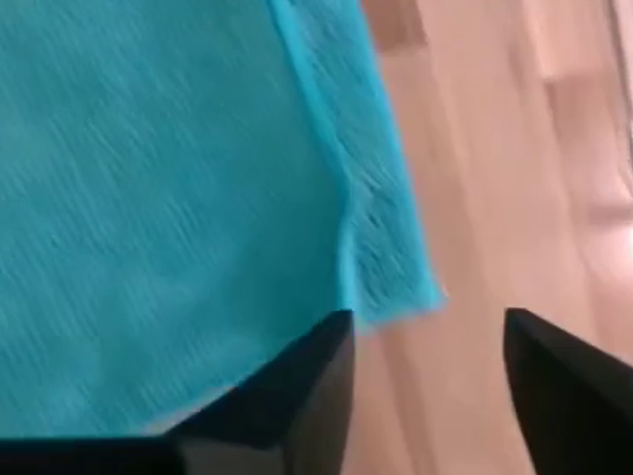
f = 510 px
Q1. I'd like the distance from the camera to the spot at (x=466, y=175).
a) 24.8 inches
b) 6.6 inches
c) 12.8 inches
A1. b

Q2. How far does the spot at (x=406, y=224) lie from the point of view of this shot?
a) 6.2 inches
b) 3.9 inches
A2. a

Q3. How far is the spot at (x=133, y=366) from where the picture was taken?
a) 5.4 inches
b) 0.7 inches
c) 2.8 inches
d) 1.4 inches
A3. a

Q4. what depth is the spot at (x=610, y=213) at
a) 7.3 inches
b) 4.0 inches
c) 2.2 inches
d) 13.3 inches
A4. a

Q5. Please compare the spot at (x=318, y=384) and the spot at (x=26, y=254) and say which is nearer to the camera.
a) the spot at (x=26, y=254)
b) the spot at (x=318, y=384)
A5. b

